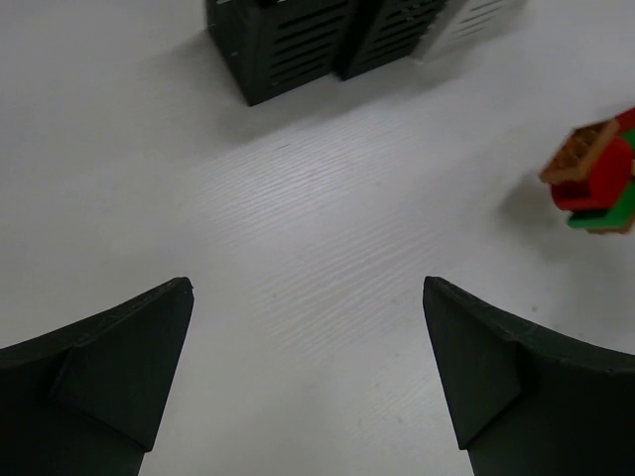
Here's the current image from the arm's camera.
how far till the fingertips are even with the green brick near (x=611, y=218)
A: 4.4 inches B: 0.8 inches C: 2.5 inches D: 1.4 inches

A

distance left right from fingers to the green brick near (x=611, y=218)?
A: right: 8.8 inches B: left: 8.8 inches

A

